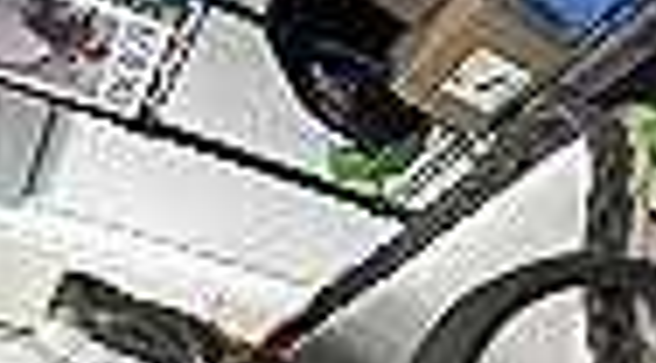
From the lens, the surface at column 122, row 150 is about 60.1 in away.
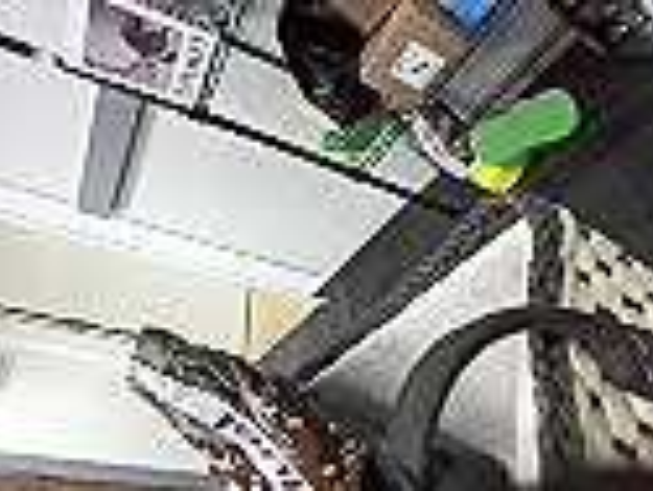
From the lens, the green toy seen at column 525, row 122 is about 41.4 in away.
